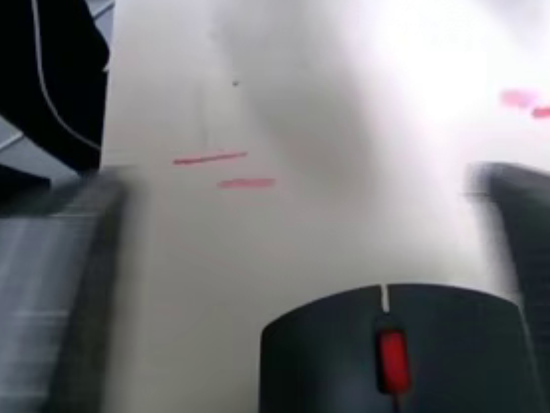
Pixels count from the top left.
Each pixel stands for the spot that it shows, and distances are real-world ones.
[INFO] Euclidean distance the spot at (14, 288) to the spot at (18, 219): 10 mm
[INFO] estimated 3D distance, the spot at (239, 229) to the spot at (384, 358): 67 mm
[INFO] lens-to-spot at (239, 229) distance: 213 mm
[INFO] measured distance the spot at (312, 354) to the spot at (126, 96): 118 mm
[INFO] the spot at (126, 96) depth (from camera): 246 mm
